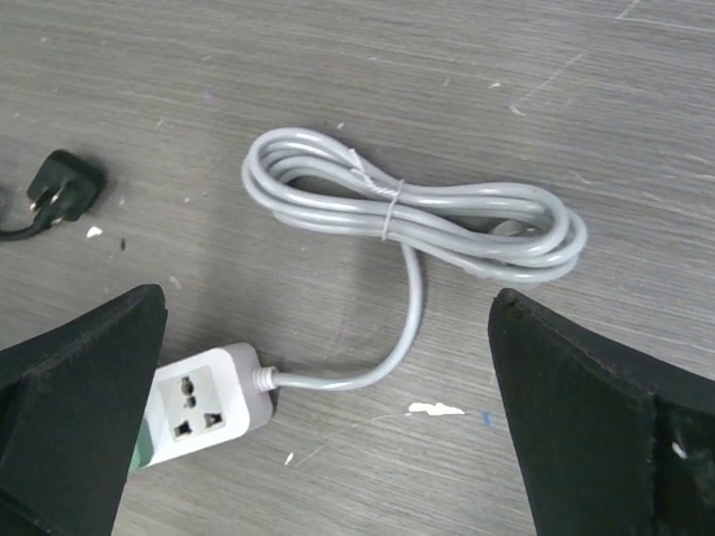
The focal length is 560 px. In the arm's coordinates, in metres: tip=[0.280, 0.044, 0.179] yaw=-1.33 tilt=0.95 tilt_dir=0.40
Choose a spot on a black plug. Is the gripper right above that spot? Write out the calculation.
Black plug: pixel (70, 182)
Where the gripper would land: (390, 279)
Gap right in the image ≈ -0.184 m
Gap up in the image ≈ 0.056 m
Image right, in the arm's axes = (cos(yaw), sin(yaw)) = (cos(-1.33), sin(-1.33)) = (0.238, -0.971)
Image up, in the arm's axes = (-sin(yaw), cos(yaw)) = (0.971, 0.238)
Move = gap right × image right + gap up × image up = -0.184 × (0.238, -0.971) + 0.056 × (0.971, 0.238) = (0.011, 0.192) m
New position = tip + move = (0.280, 0.044) + (0.011, 0.192) = (0.291, 0.236) m
Distance to move = √(0.011² + 0.192²) = 0.192 m
Lined up (within 0.02 m)? 0.192 ≥ 0.02, so no
